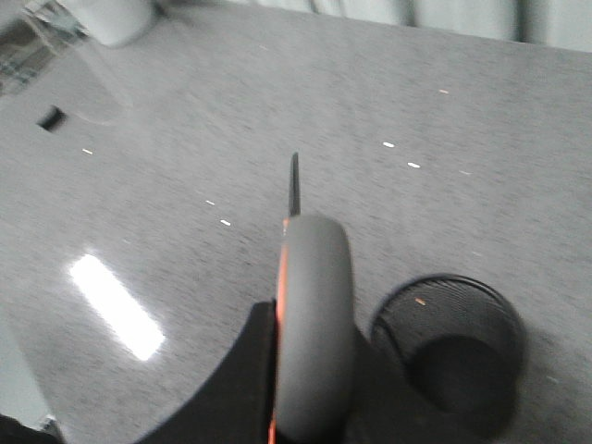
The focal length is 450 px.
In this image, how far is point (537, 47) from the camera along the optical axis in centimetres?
51.8

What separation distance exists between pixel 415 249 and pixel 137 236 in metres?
0.346

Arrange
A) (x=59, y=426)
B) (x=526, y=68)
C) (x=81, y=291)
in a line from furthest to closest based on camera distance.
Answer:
(x=81, y=291), (x=526, y=68), (x=59, y=426)

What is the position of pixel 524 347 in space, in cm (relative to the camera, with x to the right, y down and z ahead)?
(12.4, 7.5, 25.2)

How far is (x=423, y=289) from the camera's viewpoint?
0.295 m

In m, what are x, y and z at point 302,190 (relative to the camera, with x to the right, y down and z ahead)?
(0.003, -0.025, 0.517)

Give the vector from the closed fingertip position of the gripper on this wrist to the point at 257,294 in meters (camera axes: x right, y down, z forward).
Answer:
(-0.042, 0.050, 0.335)

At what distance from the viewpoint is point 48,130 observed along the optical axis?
33.30 inches

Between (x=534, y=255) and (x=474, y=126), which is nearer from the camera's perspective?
(x=534, y=255)

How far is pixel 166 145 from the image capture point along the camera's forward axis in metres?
0.671

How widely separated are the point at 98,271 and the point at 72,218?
131mm

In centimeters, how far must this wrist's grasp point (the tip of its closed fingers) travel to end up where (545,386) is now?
27.7

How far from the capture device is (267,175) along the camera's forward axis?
0.552 meters

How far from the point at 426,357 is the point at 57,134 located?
0.754 metres

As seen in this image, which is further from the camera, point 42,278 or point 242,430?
point 42,278

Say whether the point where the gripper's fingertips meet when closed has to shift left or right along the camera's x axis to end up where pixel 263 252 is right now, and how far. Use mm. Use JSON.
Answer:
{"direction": "left", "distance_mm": 39}

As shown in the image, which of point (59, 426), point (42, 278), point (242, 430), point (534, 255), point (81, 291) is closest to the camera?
point (242, 430)

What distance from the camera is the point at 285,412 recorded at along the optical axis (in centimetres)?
6.7

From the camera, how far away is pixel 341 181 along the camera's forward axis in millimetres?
503

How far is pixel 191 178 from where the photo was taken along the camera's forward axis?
60.2cm

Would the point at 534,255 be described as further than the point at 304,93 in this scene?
No

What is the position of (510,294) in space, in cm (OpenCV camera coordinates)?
(16.8, 6.6, 36.4)

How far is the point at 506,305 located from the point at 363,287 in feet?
0.528

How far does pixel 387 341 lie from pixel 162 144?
0.499m

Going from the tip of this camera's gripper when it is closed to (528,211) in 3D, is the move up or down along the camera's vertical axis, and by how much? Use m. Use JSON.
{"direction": "up", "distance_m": 0.033}

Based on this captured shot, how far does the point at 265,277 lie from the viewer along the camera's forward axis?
46.1 centimetres

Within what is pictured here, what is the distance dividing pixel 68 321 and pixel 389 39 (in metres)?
0.543
